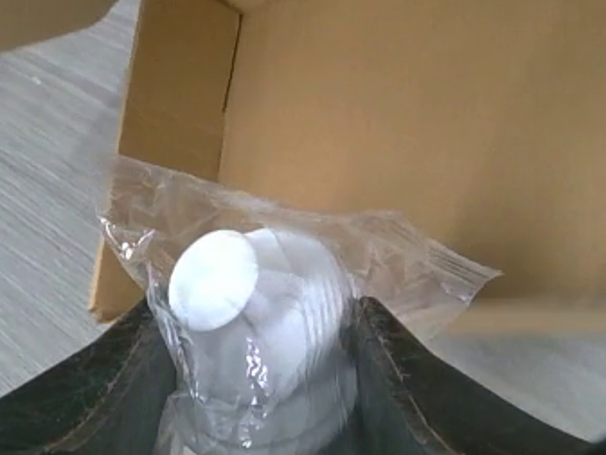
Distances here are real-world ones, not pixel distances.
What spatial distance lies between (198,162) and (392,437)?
0.28m

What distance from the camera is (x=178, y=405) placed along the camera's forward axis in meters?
0.12

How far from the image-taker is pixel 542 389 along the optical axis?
27.3 centimetres

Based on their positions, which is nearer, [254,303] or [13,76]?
[254,303]

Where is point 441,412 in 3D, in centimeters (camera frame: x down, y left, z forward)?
(2.2, -1.6, 8.5)

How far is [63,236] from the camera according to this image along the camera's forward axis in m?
0.40

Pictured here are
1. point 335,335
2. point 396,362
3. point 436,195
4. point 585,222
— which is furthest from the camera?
point 436,195

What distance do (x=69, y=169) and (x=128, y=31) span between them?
0.09 meters

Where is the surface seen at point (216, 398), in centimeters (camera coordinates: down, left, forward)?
(2.9, 1.5, 12.0)

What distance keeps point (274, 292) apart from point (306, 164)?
0.22 metres

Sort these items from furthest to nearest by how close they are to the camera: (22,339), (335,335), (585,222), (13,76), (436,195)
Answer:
(13,76) → (22,339) → (436,195) → (585,222) → (335,335)

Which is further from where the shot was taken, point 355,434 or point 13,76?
point 13,76

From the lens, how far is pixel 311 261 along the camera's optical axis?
12.7cm

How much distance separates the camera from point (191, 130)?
34.9cm

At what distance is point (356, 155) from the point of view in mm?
317

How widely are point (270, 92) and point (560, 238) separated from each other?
16.3 cm

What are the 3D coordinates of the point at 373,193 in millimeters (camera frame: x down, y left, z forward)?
(-15, -30, 308)

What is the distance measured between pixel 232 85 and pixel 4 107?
182 millimetres

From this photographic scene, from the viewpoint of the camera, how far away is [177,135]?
341 mm

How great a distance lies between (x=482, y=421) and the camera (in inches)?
3.23

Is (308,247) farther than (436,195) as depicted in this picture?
No

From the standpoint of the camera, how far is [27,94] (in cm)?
44.9
